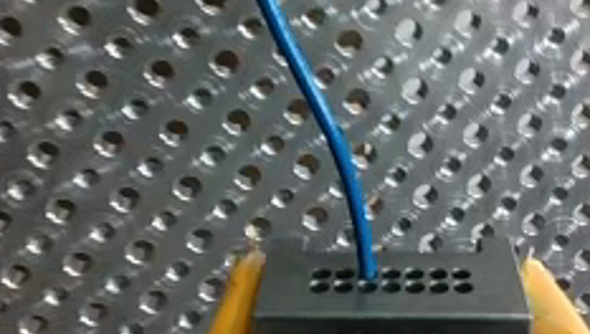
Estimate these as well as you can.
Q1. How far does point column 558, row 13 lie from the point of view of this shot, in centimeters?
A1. Approx. 24.8cm

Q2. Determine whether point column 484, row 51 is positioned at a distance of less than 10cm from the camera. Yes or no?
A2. No

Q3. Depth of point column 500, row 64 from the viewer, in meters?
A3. Approx. 0.253m

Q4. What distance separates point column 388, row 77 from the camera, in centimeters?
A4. Approx. 25.1cm

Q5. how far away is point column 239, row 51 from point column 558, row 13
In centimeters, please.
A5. Approx. 10.6cm

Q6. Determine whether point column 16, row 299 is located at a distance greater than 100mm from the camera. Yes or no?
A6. Yes

